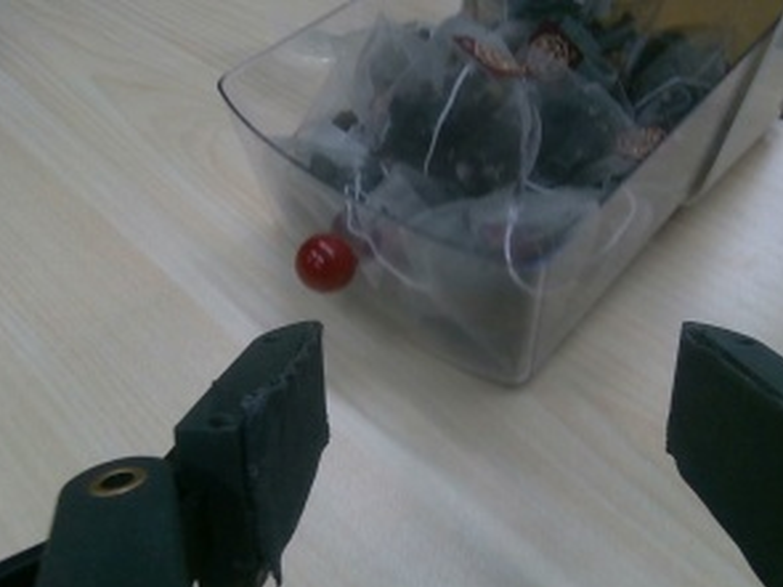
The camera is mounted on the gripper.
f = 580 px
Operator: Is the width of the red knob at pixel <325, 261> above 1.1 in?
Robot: no
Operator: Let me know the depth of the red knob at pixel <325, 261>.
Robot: 0.164 m
